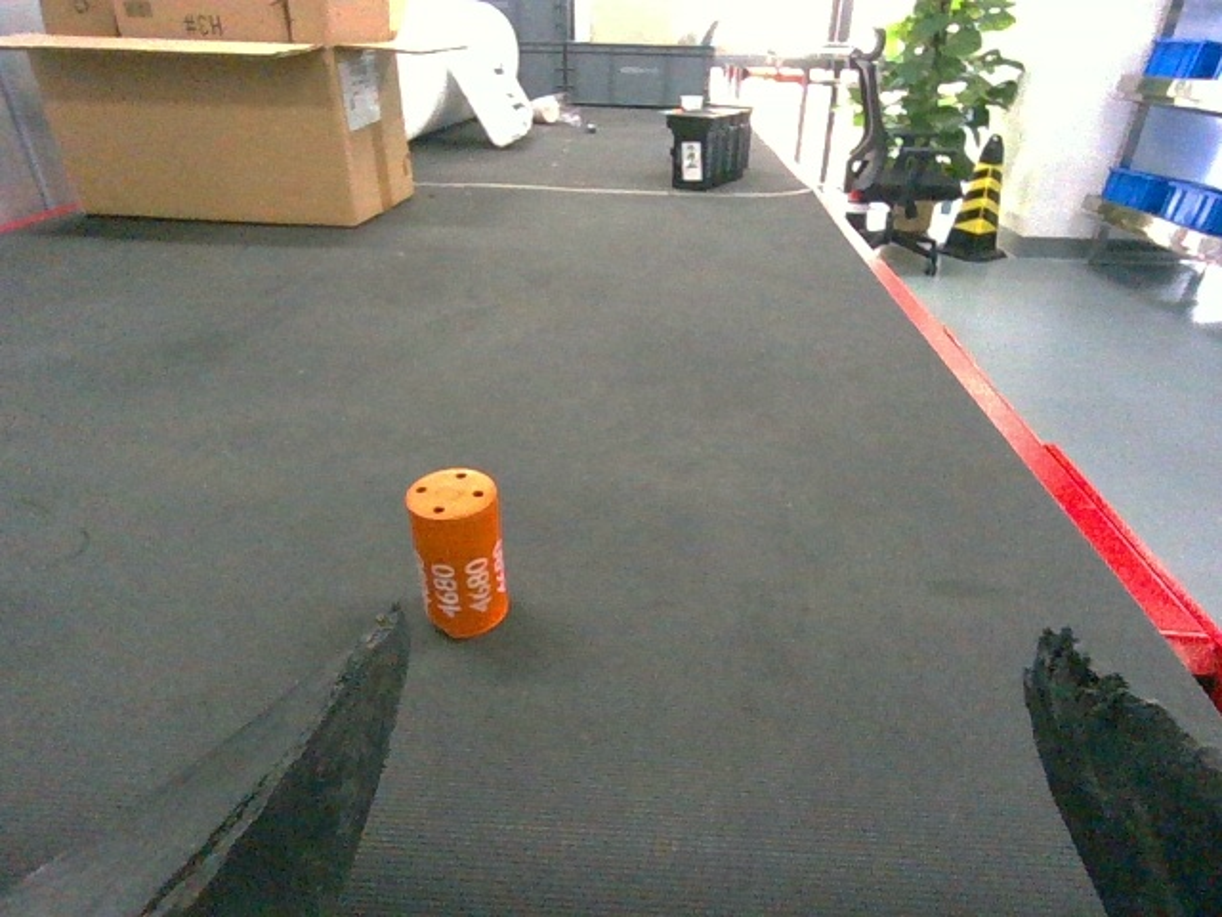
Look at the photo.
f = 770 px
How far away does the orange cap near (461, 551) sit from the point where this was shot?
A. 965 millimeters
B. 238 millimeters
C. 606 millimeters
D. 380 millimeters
D
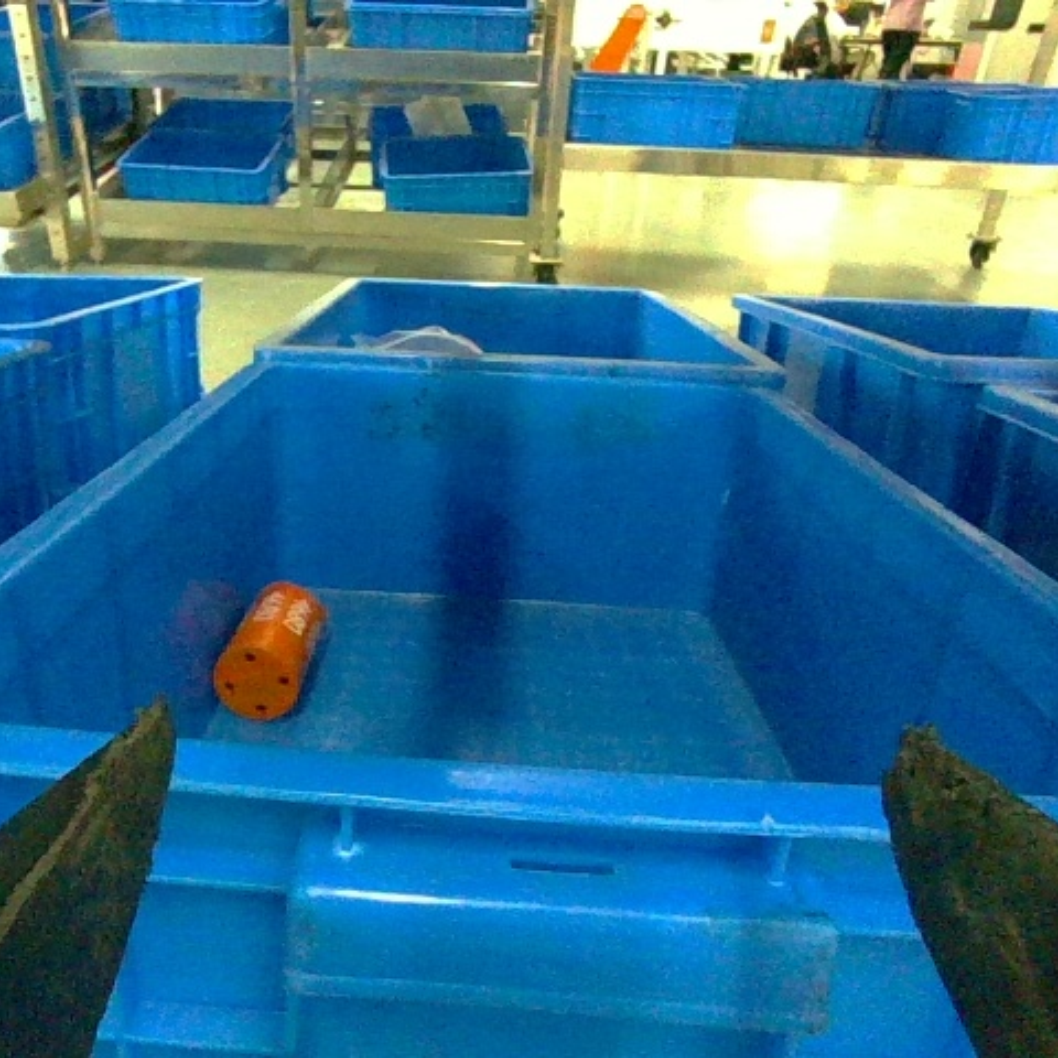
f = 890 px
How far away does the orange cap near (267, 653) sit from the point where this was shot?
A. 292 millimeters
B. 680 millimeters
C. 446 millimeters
C
